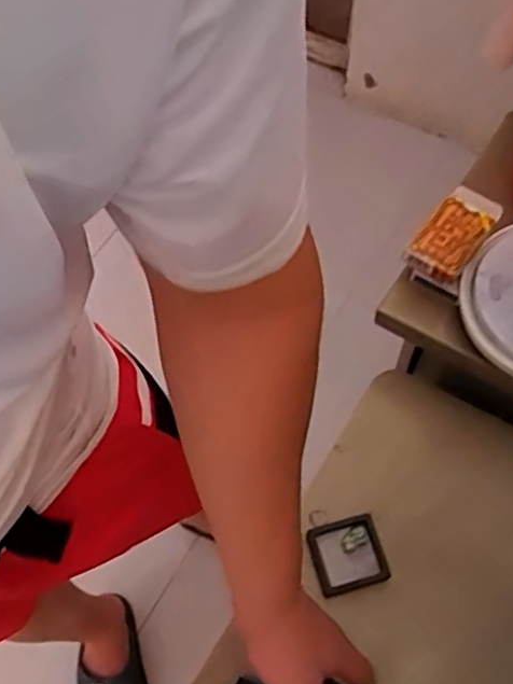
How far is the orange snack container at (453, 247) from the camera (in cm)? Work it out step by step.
Edge pixels: (478, 193), (424, 281)
Physical size ≈ 11.2 cm
Size in pixels = √((478 − 424)² + (281 − 193)²) = 103 px
Focal length ≈ 670 px
Depth = focal length × physical size / size in pixels = 670 × 11.2 / 103 = 72.9 cm
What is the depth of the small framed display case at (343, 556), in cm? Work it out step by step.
Edge pixels: (311, 566), (381, 545)
Physical size ≈ 7.4 cm
Size in pixels = √((381 − 311)² + (566 − 545)²) = 73 px
Depth = focal length × physical size / size in pixels = 670 × 7.4 / 73 = 67.9 cm
